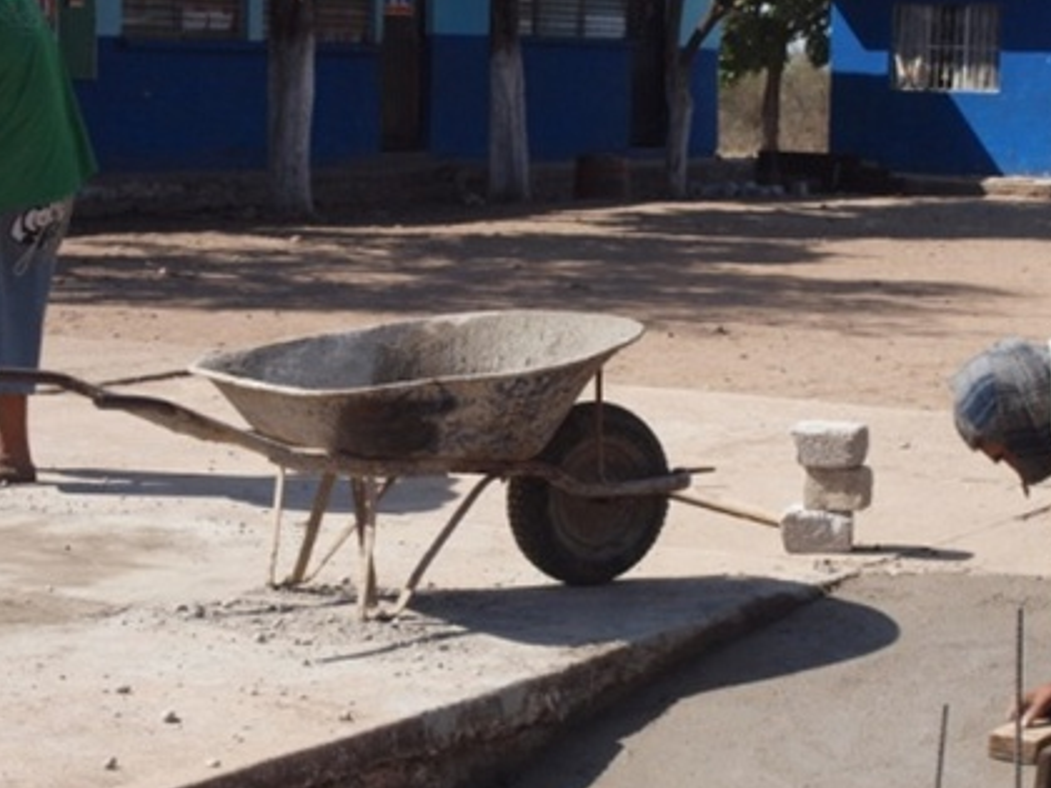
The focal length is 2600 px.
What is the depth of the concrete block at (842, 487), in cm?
800.8
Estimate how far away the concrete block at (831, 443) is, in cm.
795.7
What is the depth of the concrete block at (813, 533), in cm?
786.3
